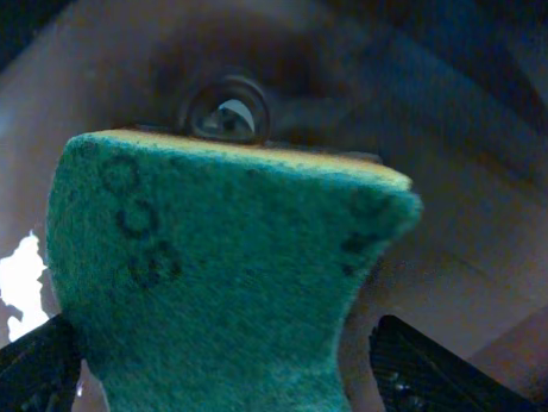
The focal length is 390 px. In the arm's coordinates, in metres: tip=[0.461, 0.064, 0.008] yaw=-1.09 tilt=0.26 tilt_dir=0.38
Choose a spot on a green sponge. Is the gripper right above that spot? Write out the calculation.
Green sponge: pixel (225, 222)
Spot straight below the gripper: (224, 335)
Offset right in the image ≈ -0.001 m
Offset up in the image ≈ 0.033 m
Image right, in the arm's axes = (cos(yaw), sin(yaw)) = (cos(-1.09), sin(-1.09)) = (0.462, -0.887)
Image up, in the arm's axes = (-sin(yaw), cos(yaw)) = (0.887, 0.462)
Move = offset right × image right + offset up × image up = -0.001 × (0.462, -0.887) + 0.033 × (0.887, 0.462) = (0.029, 0.016) m
Target = tip + move = (0.461, 0.064) + (0.029, 0.016) = (0.490, 0.080) m
Length of the move = √(0.029² + 0.016²) = 0.033 m
Lined up (within 0.02 m)? 0.033 ≥ 0.02, so no
